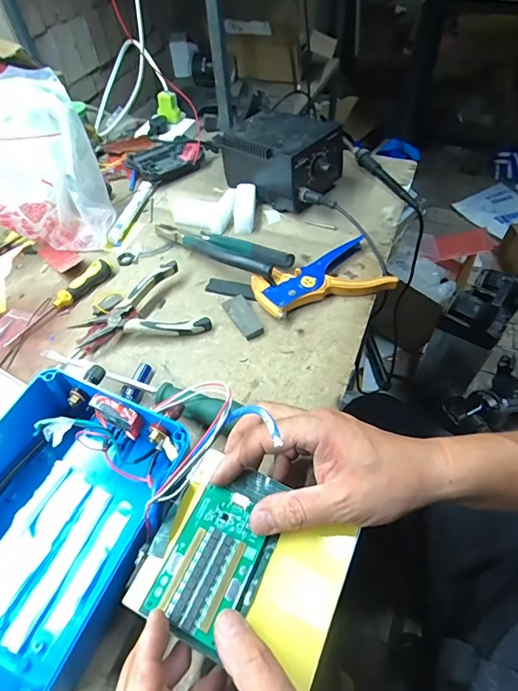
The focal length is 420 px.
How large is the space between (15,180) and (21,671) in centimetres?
49.9

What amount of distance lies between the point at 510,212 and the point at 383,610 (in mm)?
1517

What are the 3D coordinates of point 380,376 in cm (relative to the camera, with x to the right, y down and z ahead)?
(36.6, 9.2, 126.9)

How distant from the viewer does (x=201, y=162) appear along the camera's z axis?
0.715 metres

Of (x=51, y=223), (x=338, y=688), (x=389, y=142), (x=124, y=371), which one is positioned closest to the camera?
(x=124, y=371)

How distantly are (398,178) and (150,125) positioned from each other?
42.1 cm

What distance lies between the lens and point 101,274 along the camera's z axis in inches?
21.19

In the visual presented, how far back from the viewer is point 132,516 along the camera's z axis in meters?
0.367

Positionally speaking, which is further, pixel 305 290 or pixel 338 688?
pixel 338 688

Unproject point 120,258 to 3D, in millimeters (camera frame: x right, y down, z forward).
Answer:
(-186, -118, 566)

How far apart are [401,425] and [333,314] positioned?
26.2 cm

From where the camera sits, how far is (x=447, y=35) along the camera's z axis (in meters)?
1.911

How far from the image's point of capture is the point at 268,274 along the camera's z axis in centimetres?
49.6

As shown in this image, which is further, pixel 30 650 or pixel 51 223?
pixel 51 223

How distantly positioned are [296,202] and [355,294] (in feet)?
0.565

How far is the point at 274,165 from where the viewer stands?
0.571m

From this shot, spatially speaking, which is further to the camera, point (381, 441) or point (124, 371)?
point (124, 371)

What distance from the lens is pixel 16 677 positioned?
0.987ft

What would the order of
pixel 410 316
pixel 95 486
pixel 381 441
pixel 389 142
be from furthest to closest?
pixel 389 142
pixel 410 316
pixel 95 486
pixel 381 441

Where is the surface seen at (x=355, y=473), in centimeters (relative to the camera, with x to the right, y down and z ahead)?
(6.5, 8.6, 28.3)

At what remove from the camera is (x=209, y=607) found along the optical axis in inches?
10.69

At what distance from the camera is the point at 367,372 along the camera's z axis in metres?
1.282

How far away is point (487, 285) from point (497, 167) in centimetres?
127.9
